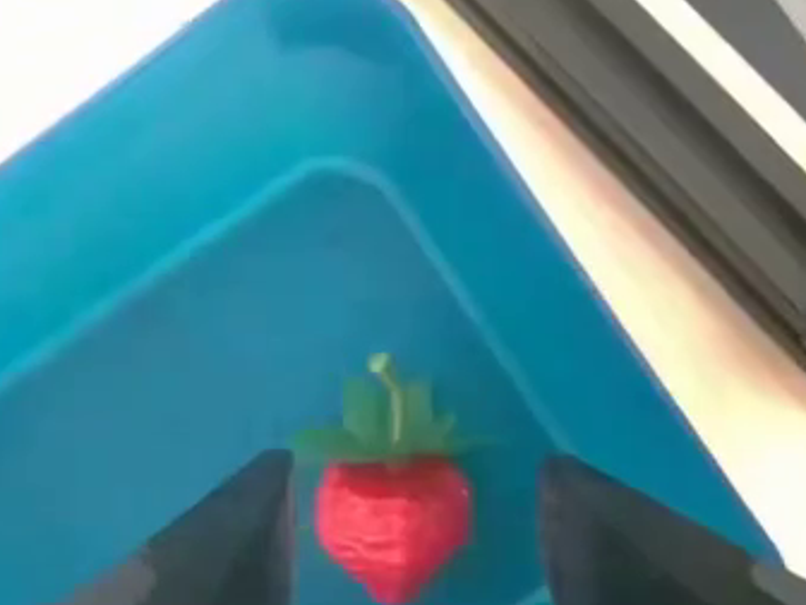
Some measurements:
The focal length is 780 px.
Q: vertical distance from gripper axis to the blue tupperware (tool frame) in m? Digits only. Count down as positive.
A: -0.025
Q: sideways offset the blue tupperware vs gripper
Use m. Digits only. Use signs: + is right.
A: -0.028
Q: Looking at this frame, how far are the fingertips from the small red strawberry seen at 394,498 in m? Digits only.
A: 0.040
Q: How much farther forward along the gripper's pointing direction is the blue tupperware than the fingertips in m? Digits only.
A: 0.088
